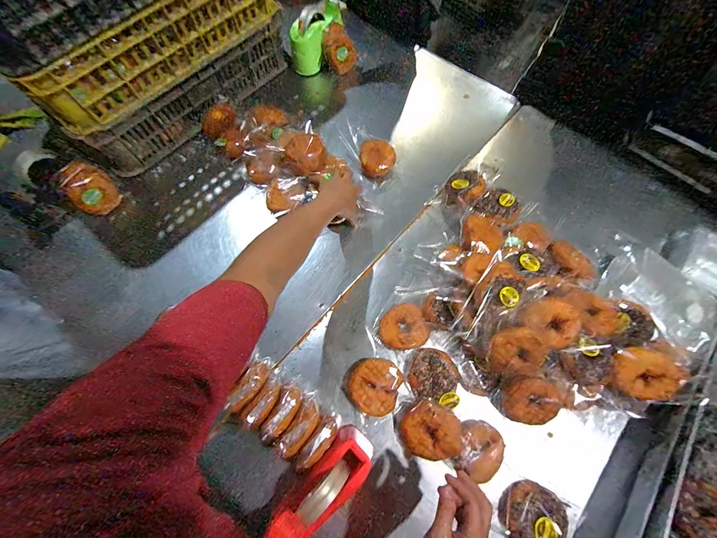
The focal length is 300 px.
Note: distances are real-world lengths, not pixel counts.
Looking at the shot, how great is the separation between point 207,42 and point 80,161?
17.53 inches

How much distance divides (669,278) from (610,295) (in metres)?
0.12

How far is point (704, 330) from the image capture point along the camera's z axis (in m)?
0.58

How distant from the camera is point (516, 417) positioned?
0.56 metres

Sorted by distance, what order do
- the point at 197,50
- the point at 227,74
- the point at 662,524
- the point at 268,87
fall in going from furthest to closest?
the point at 268,87
the point at 227,74
the point at 197,50
the point at 662,524

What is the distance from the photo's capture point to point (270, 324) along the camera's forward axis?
656 millimetres

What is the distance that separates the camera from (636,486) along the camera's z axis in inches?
20.40

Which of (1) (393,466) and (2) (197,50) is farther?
(2) (197,50)

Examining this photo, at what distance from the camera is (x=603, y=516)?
526 millimetres

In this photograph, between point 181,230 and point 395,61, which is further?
point 395,61

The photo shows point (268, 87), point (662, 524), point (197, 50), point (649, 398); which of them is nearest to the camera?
point (662, 524)

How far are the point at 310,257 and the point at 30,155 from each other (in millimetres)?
696

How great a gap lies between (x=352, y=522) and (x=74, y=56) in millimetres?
1034

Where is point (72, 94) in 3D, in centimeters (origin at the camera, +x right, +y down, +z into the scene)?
(-61.8, -37.7, 65.4)

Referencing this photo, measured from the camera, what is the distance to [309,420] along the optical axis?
51.1cm

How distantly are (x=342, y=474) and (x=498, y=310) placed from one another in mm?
371

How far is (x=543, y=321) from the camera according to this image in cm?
53.6

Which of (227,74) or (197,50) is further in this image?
(227,74)

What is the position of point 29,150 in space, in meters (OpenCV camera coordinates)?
(-0.765, -0.275, 0.702)

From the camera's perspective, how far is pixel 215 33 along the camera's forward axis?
75.0 centimetres

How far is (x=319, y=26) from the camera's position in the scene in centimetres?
86.4

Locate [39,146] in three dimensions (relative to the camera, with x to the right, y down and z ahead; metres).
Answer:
(-0.751, -0.289, 0.711)

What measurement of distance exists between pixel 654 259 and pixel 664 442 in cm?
34.3
